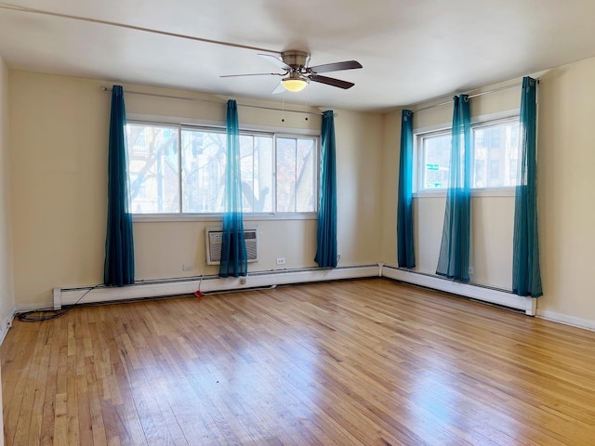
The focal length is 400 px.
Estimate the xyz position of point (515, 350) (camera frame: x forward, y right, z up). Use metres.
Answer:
(3.49, 1.89, -1.11)

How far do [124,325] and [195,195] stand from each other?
6.71ft

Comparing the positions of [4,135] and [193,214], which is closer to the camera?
[4,135]

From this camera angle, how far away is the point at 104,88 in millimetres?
4879

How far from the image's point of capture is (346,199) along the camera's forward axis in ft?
21.6

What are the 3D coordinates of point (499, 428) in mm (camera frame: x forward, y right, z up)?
(2277, 1146, -1167)

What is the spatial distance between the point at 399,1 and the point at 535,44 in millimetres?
1635

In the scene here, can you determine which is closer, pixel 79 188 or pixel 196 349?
pixel 196 349

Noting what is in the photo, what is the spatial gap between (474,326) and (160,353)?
310 cm

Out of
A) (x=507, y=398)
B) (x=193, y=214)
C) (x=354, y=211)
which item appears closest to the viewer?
(x=507, y=398)

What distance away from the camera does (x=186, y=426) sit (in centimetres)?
229

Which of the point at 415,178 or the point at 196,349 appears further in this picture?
the point at 415,178

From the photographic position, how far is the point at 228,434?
7.25 feet

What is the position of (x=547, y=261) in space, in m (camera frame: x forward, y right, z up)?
(4.44, 2.76, -0.43)

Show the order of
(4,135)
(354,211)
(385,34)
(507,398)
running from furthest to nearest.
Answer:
(354,211) > (4,135) > (385,34) > (507,398)

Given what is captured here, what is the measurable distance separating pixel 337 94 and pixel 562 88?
259 centimetres

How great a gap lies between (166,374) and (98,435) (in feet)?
2.59

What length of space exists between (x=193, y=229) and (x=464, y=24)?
3.94 meters

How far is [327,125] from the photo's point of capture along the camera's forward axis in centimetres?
618

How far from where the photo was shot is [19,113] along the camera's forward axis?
4.51 meters

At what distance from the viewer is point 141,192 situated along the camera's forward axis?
205 inches

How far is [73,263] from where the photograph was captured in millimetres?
4832

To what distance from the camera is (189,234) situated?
546 cm
